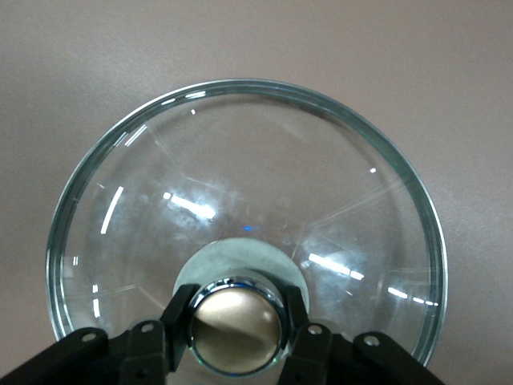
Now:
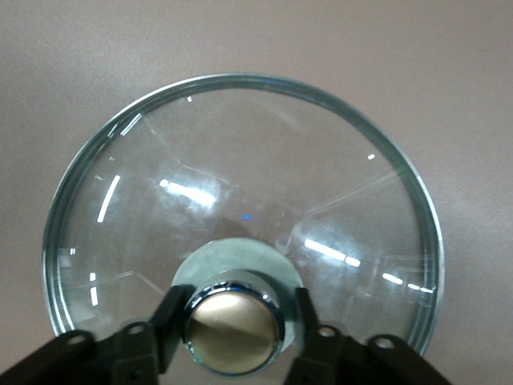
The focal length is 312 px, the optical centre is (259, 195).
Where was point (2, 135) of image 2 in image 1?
[35, 138]
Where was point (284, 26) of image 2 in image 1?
[292, 41]
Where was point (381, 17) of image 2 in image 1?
[379, 32]
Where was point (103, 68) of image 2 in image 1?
[127, 77]
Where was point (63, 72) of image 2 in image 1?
[92, 81]
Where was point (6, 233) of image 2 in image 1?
[37, 227]
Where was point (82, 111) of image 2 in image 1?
[108, 116]
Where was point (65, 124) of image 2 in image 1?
[92, 128]
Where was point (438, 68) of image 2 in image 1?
[429, 78]
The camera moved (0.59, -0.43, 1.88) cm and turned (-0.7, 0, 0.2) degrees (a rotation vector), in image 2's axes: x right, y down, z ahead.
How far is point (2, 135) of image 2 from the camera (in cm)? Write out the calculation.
In image 1: (35, 138)
Lens distortion: small
With the camera's turn undone = (35, 138) rotated by (0.7, 0, -0.2) degrees = (34, 135)
Disparity in x = 34 − 2 = 32 px
Pixels from centre = 34 − 259 = -225 px
Depth = (focal length × move right − pixels from centre × move ahead) / disparity = (312 × 0.59 − (-225) × 1.88) / 32 = (184.08 − (-423)) / 32 = 607.08 / 32 = 19.0 cm
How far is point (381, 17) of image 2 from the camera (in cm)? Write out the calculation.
In image 1: (379, 32)
Lens distortion: small
With the camera's turn undone = (379, 32) rotated by (0.7, 0, -0.2) degrees = (379, 27)
Disparity in y = 27 − 17 = 10 px
Pixels from centre = 27 − 195 = -168 px
Depth = (focal length × move down − pixels from centre × move ahead) / disparity = (312 × (-0.43) − (-168) × 1.88) / 10 = (-134.16 − (-315.84)) / 10 = 181.68 / 10 = 18.2 cm
